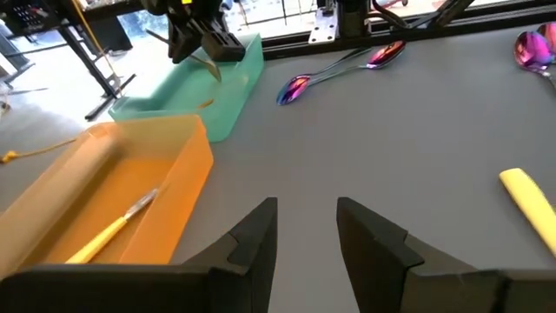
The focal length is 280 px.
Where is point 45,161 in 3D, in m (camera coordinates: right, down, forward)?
(-1.812, 0.014, 2.145)

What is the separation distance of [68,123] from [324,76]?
2858mm

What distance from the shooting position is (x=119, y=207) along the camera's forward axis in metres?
0.357

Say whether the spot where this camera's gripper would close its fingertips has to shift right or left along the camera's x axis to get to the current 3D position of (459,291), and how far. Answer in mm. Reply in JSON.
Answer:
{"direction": "right", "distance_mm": 18}

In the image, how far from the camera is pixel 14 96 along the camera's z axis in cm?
329.6

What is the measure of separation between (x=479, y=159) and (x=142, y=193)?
0.397 meters

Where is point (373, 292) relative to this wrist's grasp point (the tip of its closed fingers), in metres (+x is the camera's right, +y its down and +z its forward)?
(0.014, 0.016, -0.036)

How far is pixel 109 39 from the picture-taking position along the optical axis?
10.385ft

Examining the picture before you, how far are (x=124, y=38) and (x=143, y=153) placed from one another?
3.537 metres

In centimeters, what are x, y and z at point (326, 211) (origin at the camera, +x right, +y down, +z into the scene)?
(4.7, 5.4, 28.9)

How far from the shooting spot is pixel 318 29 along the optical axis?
0.560 m

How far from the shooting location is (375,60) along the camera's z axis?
449 mm

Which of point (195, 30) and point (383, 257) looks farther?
point (195, 30)

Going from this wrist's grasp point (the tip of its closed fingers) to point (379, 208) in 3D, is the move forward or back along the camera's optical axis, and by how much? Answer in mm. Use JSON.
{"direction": "forward", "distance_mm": 169}

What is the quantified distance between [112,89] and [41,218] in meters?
2.707

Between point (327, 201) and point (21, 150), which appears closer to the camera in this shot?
point (327, 201)

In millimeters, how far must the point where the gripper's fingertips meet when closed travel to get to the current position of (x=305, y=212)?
189

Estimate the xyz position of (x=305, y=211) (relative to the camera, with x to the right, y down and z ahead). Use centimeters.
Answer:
(2.6, 5.5, 29.5)

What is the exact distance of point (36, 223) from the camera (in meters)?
0.323

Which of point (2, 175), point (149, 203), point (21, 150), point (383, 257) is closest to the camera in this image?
point (383, 257)

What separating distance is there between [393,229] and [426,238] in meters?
0.203

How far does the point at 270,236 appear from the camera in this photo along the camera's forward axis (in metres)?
0.079

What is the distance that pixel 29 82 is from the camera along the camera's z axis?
3362 millimetres

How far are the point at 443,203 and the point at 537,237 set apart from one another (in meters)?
0.070

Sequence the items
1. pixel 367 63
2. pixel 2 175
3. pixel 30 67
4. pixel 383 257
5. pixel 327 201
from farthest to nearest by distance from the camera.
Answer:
pixel 30 67
pixel 2 175
pixel 367 63
pixel 327 201
pixel 383 257

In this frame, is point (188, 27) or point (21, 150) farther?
point (21, 150)

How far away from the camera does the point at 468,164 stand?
0.950 ft
